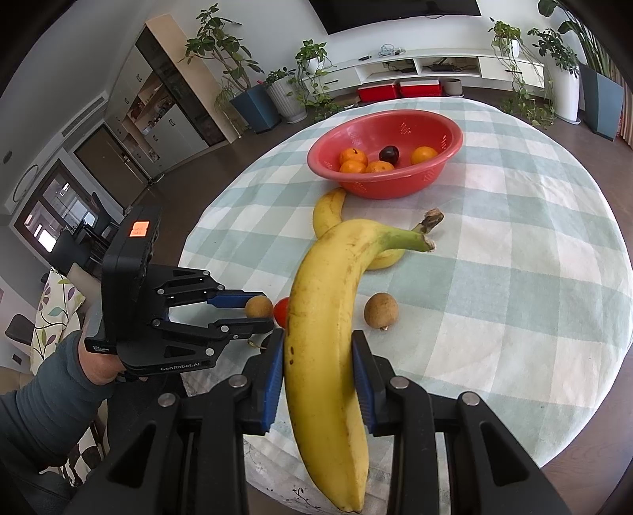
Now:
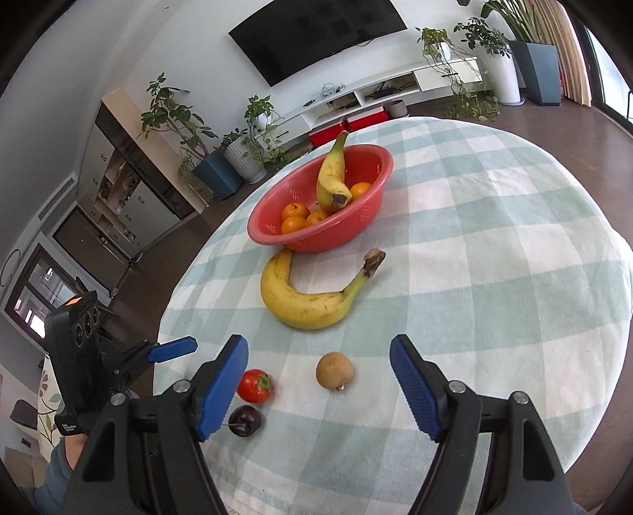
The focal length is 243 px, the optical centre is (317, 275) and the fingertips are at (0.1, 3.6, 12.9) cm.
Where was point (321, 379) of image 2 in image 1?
[369, 316]
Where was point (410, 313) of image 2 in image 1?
[455, 275]
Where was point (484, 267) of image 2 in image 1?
[523, 255]
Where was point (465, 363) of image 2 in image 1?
[495, 333]
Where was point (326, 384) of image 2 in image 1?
[372, 322]
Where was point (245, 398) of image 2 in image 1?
[280, 323]
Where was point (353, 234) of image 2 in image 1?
[411, 191]
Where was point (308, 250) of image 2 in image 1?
[364, 195]
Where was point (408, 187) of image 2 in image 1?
[467, 165]
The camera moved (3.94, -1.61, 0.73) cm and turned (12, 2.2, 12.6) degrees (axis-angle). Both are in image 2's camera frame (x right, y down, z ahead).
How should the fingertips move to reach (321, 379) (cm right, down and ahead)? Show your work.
Match in image 1: (369, 316)
Lens distortion: small
Without the rotation = (369, 316) rotated by (-12, -2.2, -12.6) degrees = (376, 358)
Parallax in x = 376 - 321 = 55 px
Pixels from centre = 376 - 317 = 59 px
Depth = (focal length · move right - pixels from centre · move ahead) / parallax = (243 · 3.94 - 59 · 0.73) / 55 = (957.42 - 43.07) / 55 = 914.35 / 55 = 16.6 cm
Right of the camera ≈ 0.3 cm
Down from the camera ≈ 7.6 cm
Offset = (right, down, depth) - fingertips = (0.3, 7.6, 16.6) - (0.1, 3.6, 12.9) = (0.2, 4.0, 3.7) cm
Between the fingers? no
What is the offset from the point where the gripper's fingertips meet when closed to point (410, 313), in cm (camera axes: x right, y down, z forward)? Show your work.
Match in image 1: (455, 275)
Lens distortion: too large to triangulate
Depth ≈ 18.1 cm
Right of the camera ≈ 7.3 cm
Down from the camera ≈ 3.0 cm
Offset = (right, down, depth) - fingertips = (7.3, 3.0, 18.1) - (0.1, 3.6, 12.9) = (7.2, -0.6, 5.2) cm
Between the fingers? no
